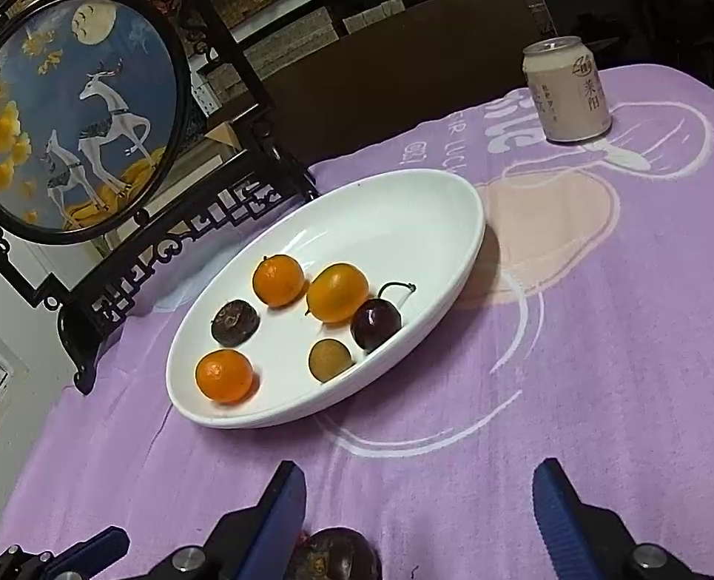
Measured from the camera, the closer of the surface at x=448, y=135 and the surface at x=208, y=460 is the surface at x=208, y=460.
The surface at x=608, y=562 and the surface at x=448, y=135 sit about 19 inches from each other.
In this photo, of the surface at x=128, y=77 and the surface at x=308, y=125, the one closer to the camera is the surface at x=128, y=77.
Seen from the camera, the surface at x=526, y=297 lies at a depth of 9 inches.
